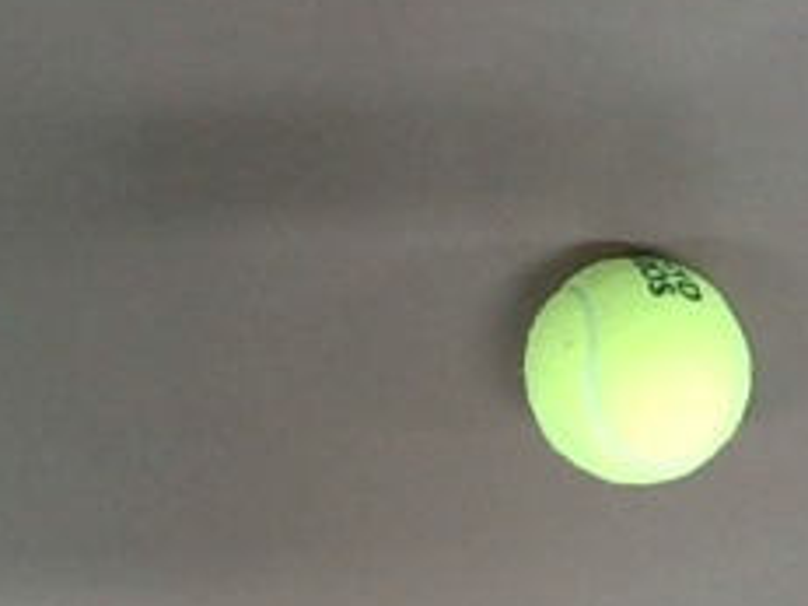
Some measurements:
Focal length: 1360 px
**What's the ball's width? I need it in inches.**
roughly 2.7 in

